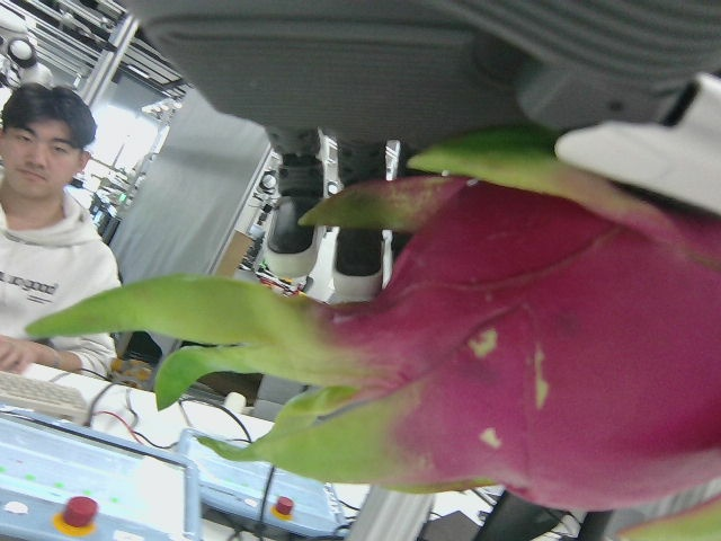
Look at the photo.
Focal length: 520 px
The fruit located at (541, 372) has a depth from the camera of 9.5 centimetres.
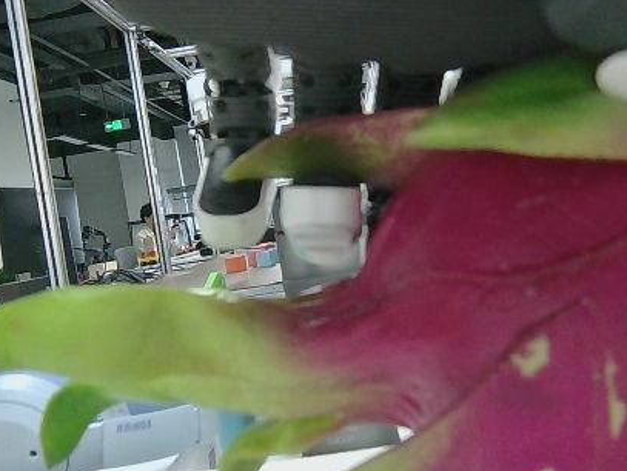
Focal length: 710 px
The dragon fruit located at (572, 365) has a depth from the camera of 9.8 centimetres.
